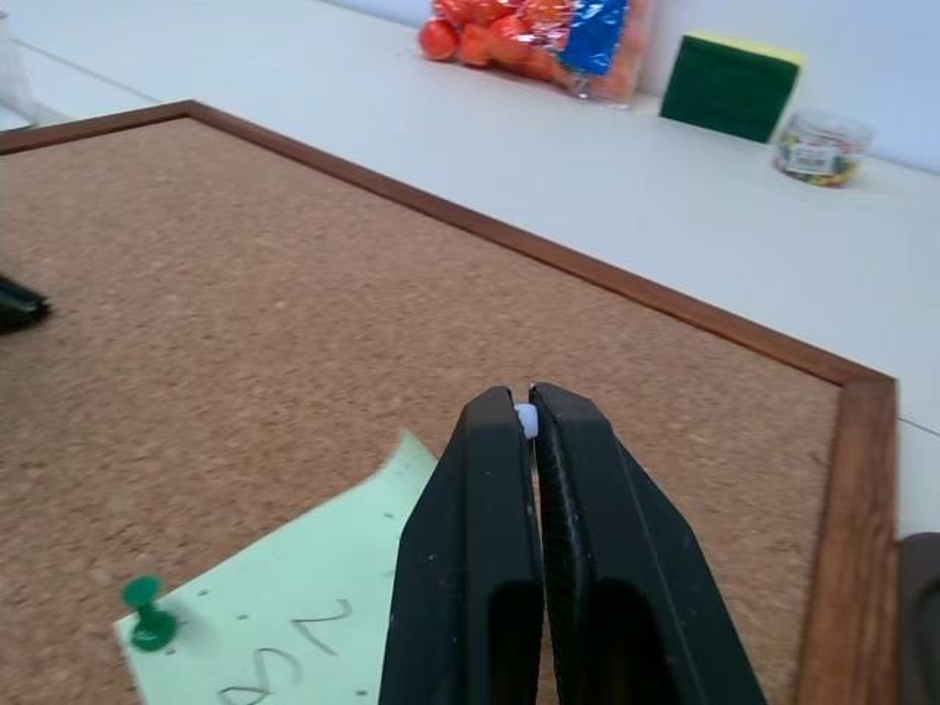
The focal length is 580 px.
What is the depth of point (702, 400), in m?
0.186
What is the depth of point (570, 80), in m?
0.517
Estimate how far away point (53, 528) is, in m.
0.125
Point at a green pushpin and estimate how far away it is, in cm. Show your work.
Pixel: (146, 610)
Edges: (142, 576), (157, 649)
Size in pixels = √((157 - 142)² + (649 - 576)²) = 75 px
Real size ≈ 1.4 cm
Distance = focal length × real size / size in pixels = 580 × 1.4 / 75 = 10.8 cm
